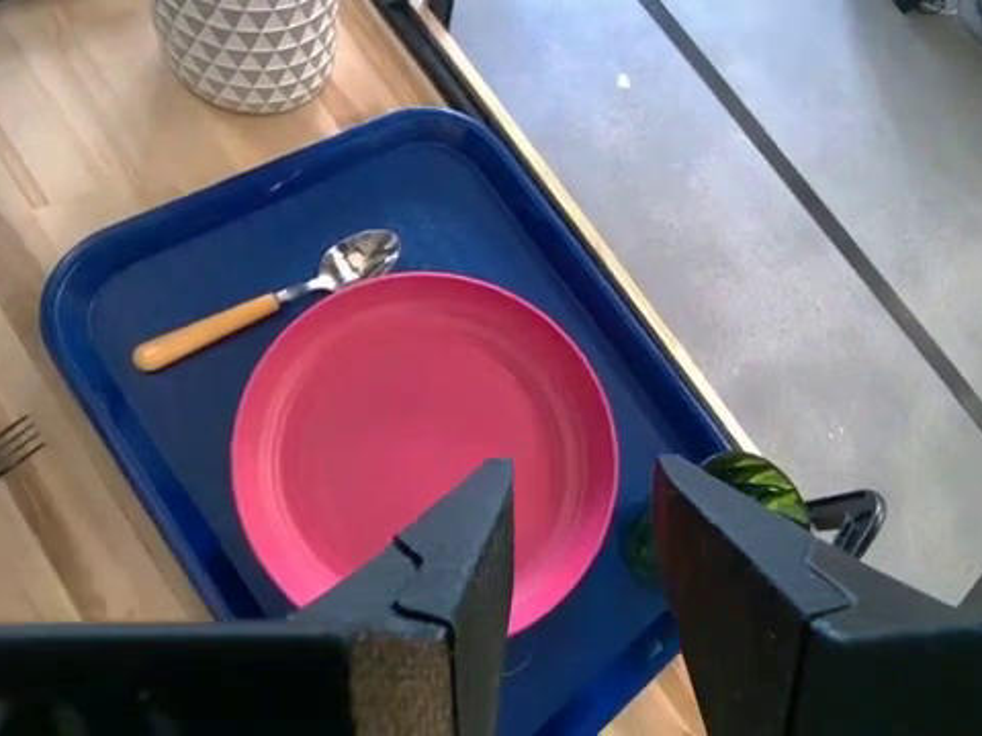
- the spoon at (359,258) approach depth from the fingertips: 38.5 centimetres
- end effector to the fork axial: 26.1 centimetres
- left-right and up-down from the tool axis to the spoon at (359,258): left by 13.5 centimetres; down by 3.8 centimetres
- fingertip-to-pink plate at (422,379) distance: 37.7 centimetres
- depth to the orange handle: 44.2 centimetres
